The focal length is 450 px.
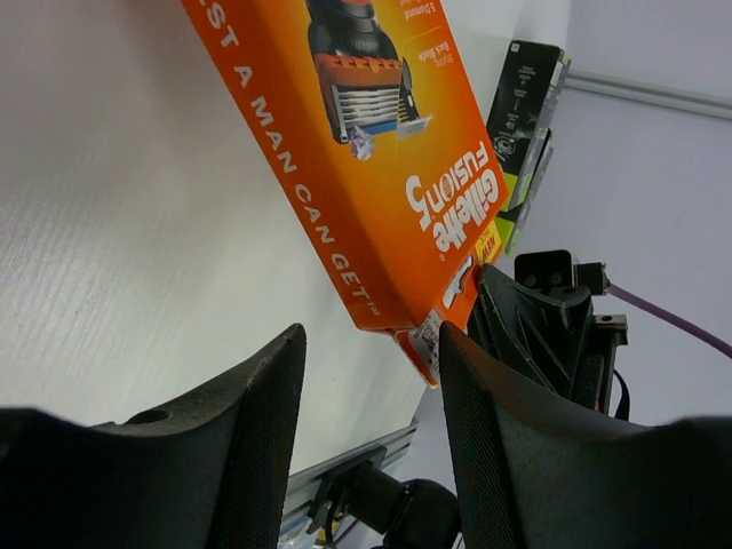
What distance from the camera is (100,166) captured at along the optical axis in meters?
0.148

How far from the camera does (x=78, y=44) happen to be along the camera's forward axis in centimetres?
12.9

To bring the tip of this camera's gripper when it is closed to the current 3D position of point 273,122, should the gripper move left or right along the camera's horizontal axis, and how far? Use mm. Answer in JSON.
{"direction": "left", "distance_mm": 23}

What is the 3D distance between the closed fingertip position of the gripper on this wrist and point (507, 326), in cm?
7.5

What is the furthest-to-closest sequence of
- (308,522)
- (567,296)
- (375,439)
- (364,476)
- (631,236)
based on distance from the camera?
(631,236)
(375,439)
(364,476)
(308,522)
(567,296)

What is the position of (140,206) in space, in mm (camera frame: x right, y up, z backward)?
(-87, 26, -166)

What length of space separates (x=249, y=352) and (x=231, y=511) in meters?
0.199

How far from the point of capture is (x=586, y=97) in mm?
857

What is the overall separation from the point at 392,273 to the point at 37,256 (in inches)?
4.47

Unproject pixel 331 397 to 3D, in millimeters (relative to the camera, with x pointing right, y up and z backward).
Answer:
(-38, -110, -408)

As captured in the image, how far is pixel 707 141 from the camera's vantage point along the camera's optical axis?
2.541 feet

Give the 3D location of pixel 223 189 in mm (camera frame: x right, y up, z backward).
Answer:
(-67, 39, -200)

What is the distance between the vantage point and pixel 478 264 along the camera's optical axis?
18.6cm

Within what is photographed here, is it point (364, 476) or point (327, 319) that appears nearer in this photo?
point (327, 319)

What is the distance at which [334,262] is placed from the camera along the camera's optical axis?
0.427 ft

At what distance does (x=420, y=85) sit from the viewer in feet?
0.466

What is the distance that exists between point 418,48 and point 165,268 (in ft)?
0.430

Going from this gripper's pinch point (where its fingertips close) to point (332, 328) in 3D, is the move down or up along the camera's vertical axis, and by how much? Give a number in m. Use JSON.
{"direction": "down", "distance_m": 0.023}

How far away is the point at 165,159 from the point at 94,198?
0.030 metres

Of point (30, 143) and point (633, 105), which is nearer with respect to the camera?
point (30, 143)

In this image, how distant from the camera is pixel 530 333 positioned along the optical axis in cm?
21.1

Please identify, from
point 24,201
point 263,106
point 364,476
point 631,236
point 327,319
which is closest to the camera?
point 263,106

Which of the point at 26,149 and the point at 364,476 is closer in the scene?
the point at 26,149

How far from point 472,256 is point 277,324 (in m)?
0.148

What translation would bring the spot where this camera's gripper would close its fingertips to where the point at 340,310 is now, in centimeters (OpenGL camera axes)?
(-2.4, -0.9, -20.7)

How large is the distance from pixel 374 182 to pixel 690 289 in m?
0.815

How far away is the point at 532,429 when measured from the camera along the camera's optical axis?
0.210 ft
